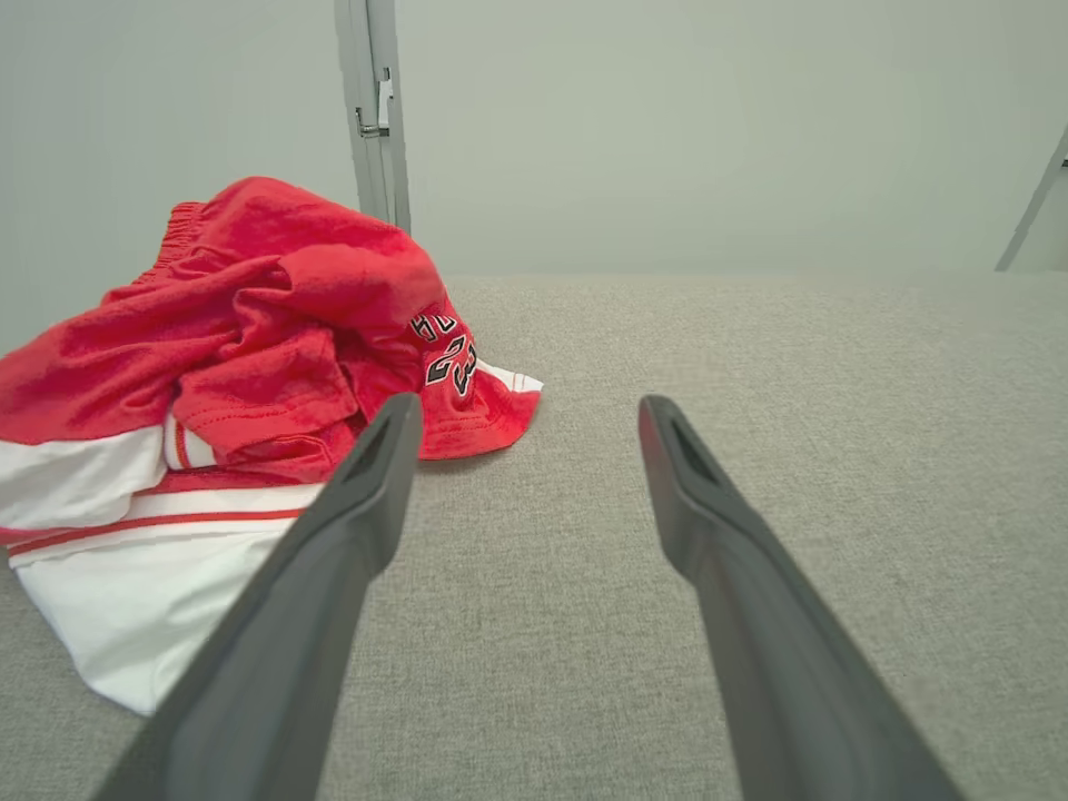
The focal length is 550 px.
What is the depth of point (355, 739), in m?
0.17
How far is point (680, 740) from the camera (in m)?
0.17
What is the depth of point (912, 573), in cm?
22.1
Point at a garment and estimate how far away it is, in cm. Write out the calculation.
Position in the image: (223, 355)
Edge pixels: (25, 591), (428, 256)
Span in the image = sqrt((428 - 25)**2 + (591 - 256)**2) = 524 px
Physical span ~ 20.1 cm
Distance = focal length * physical span / span in the image = 550 * 20.1 / 524 = 21.1 cm
